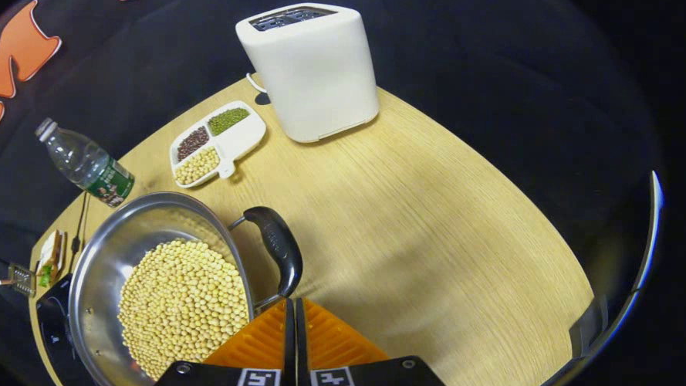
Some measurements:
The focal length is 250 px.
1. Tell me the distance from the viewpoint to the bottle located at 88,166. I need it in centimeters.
16.5 cm
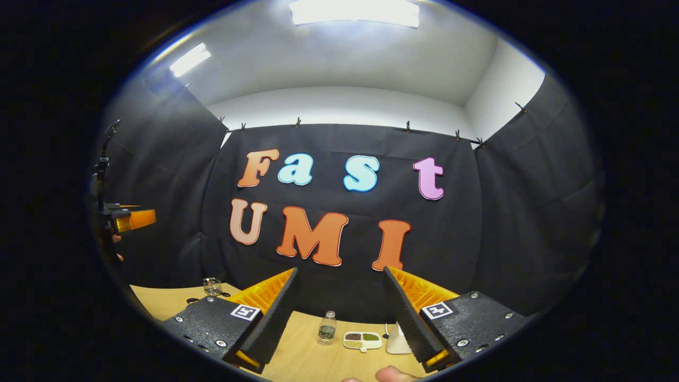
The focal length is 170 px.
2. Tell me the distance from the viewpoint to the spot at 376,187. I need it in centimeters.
88.4 cm
